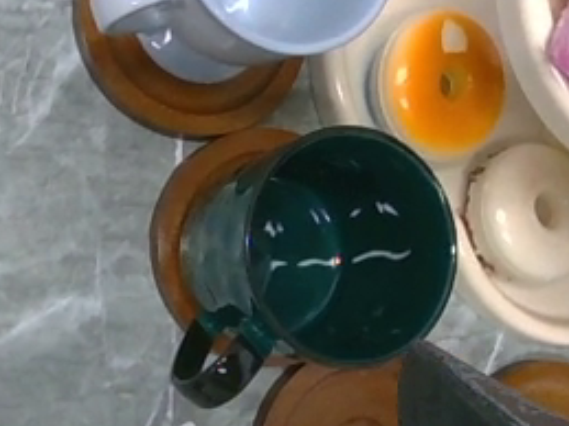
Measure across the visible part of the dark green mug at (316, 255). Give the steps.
True size ≈ 10.8 cm
Edges: (191, 289), (454, 218)
Apparent size = √((454 − 191)² + (289 − 218)²) = 272 px
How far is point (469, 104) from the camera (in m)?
0.403
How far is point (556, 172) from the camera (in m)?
0.423
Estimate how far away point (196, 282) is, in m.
0.363
